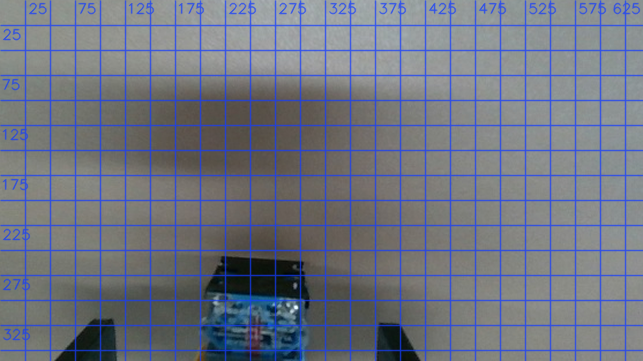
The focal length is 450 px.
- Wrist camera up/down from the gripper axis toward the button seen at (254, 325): up
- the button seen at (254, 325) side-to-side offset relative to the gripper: 2 mm to the right
